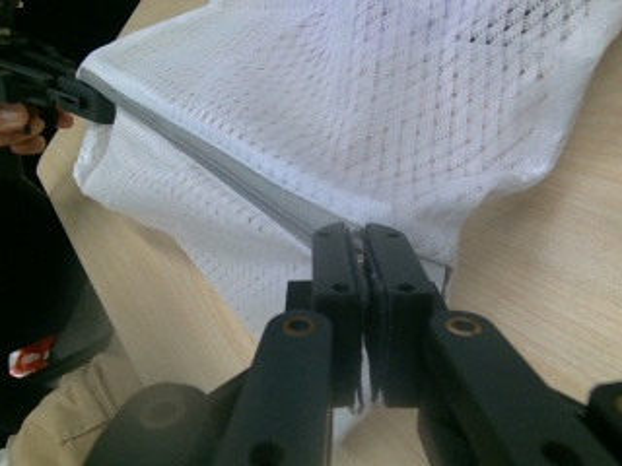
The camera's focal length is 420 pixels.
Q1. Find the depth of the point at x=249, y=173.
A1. 0.169 m

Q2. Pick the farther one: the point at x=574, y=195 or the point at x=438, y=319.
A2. the point at x=574, y=195

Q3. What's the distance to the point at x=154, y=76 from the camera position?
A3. 0.223 m

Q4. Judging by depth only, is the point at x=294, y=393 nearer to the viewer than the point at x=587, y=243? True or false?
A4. true

